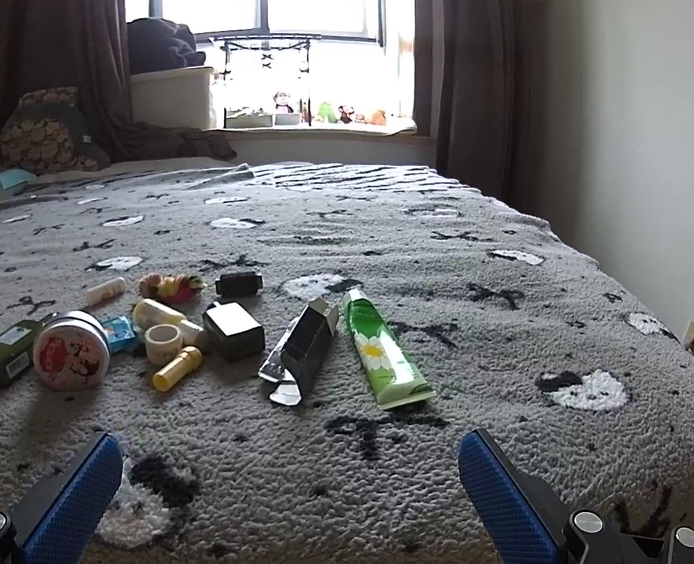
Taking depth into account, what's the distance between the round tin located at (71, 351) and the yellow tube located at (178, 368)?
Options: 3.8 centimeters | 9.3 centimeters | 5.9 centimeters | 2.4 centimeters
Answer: 9.3 centimeters
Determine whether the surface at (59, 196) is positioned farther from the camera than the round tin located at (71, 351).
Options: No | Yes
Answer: Yes
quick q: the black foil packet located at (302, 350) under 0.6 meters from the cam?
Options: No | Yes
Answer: Yes
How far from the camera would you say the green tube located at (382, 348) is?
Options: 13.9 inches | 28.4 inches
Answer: 13.9 inches
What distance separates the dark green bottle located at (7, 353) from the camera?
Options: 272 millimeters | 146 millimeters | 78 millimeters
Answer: 272 millimeters
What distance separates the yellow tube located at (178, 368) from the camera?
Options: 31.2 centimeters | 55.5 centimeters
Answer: 31.2 centimeters
